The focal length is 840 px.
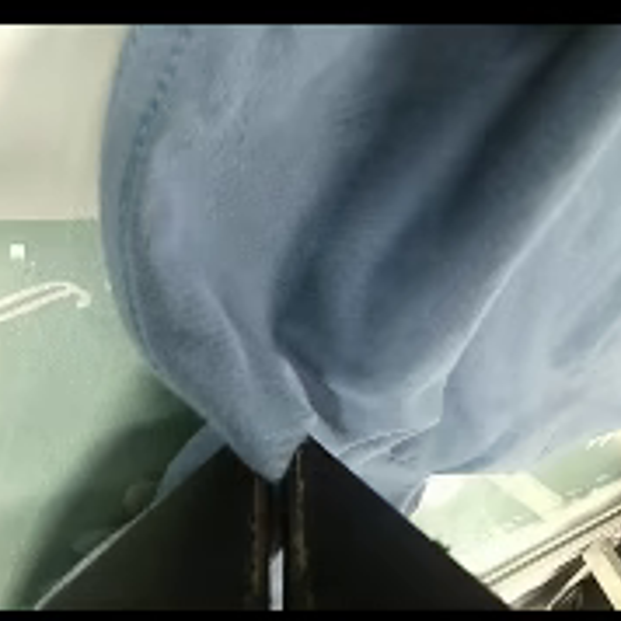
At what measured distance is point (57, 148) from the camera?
145mm

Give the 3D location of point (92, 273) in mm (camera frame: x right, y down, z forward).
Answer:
(-43, -7, 166)

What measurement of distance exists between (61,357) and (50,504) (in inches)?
2.03

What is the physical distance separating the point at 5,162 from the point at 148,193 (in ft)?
0.08

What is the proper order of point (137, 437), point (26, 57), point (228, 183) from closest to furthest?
point (26, 57)
point (228, 183)
point (137, 437)

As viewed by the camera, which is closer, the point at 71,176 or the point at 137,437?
the point at 71,176

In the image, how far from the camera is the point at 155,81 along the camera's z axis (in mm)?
143

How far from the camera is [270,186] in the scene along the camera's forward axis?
0.17 metres

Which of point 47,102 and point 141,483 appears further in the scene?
point 141,483

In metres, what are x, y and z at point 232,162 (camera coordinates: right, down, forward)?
(-0.015, -0.029, 0.163)

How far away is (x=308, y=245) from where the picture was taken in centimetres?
18.6

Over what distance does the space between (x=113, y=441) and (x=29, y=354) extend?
43 mm

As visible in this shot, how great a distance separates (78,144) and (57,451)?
8.2 cm

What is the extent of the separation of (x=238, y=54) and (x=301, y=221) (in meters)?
0.05

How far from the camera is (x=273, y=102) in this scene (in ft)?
0.53

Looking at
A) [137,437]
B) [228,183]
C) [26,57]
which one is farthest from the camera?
[137,437]

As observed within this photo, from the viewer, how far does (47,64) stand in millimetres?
134

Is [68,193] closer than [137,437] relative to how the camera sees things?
Yes

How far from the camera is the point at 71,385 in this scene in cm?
18.3

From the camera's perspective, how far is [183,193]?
0.16 meters

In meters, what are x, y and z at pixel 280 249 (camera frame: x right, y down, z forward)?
(-0.006, -0.013, 0.184)

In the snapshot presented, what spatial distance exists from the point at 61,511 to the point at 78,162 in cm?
10.3

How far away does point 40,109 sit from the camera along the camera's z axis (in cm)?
13.8
